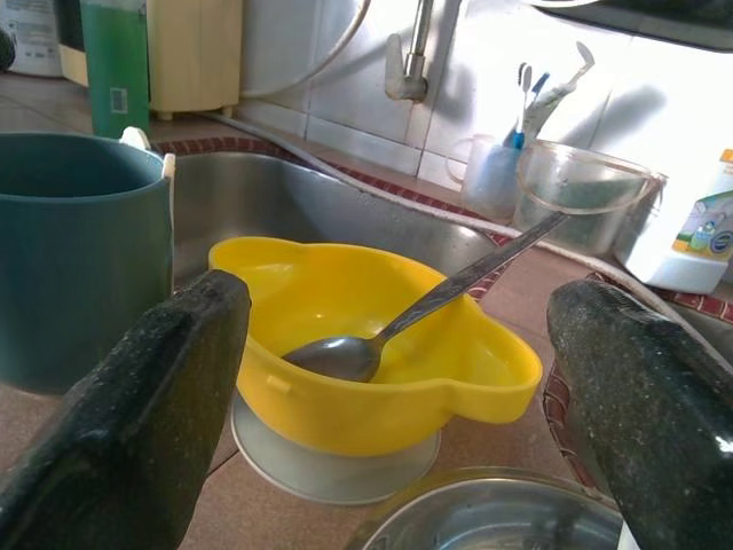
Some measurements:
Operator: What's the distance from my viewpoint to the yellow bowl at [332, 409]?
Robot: 153mm.
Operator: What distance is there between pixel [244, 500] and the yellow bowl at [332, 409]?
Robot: 59mm.
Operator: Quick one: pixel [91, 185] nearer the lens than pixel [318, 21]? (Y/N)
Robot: Y.
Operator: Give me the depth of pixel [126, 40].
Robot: 479mm.
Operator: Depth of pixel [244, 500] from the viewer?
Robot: 175mm.
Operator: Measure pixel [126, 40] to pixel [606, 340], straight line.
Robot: 558mm.
